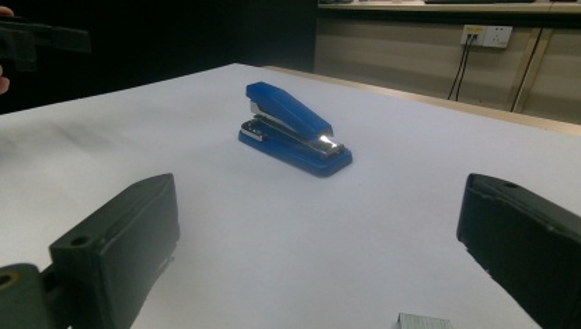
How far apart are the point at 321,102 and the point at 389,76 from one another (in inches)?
48.08

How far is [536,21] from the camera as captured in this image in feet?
3.640

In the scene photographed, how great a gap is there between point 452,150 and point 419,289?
7.52 inches

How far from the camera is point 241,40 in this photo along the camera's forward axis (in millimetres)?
1121

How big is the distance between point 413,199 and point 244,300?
6.06 inches

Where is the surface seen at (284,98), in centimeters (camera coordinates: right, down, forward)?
(-0.6, -6.9, 31.0)

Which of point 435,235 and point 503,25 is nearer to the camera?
point 435,235

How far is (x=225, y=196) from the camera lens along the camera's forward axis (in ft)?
0.833

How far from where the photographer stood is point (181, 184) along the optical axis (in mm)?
273

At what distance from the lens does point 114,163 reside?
1.021 ft

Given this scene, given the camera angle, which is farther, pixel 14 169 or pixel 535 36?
pixel 535 36

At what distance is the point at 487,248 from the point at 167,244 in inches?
3.35

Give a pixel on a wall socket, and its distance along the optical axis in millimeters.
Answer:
[488,34], 1211 millimeters

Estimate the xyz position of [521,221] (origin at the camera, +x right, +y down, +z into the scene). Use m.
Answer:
(0.052, 0.013, 0.067)

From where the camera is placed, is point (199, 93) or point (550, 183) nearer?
point (550, 183)

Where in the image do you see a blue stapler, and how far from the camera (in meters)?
[295,129], 0.294 meters

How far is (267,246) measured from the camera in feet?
0.668

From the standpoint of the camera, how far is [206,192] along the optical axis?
260mm

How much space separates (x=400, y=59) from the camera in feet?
4.786
